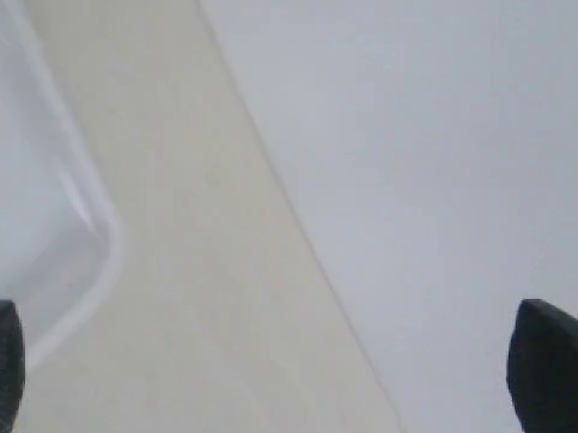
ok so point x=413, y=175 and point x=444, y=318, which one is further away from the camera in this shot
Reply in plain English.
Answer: That would be point x=444, y=318.
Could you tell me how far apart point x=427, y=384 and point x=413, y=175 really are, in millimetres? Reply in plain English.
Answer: It's about 231 millimetres.
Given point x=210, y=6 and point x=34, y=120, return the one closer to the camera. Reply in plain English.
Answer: Point x=34, y=120 is in front.
